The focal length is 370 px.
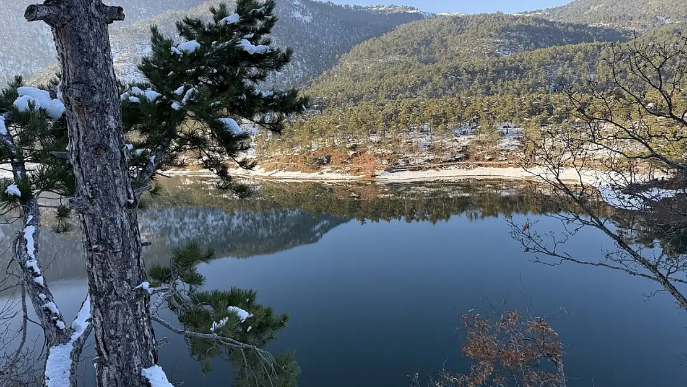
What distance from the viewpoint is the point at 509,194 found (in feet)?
78.3

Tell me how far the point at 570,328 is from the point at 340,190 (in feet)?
72.8

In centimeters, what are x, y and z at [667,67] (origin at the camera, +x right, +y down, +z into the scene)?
(328, -128, 376)

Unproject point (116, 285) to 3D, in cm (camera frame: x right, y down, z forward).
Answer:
(-101, 41, 165)

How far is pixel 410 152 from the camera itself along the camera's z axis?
3875 cm

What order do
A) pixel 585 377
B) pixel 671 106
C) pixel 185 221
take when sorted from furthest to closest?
pixel 185 221 → pixel 585 377 → pixel 671 106

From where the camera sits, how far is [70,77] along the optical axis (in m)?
1.58

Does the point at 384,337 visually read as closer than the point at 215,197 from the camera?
Yes

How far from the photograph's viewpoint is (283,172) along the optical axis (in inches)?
1581

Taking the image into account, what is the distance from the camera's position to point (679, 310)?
8.32m

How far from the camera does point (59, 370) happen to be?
198cm

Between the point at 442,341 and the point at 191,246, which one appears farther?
the point at 442,341

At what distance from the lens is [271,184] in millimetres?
35375

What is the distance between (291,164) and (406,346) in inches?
1369

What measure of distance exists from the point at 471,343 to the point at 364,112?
132 feet

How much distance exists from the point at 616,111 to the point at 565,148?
0.50 metres

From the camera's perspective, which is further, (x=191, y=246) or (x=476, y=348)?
(x=476, y=348)

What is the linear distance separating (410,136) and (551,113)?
15.0 meters

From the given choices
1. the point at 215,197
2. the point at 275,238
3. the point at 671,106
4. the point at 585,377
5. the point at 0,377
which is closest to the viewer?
the point at 671,106

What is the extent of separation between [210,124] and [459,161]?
35.2 m

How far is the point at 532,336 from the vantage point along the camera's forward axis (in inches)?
269

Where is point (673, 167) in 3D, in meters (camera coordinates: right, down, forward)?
(1.96, -0.15, 2.20)

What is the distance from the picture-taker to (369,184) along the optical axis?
1233 inches
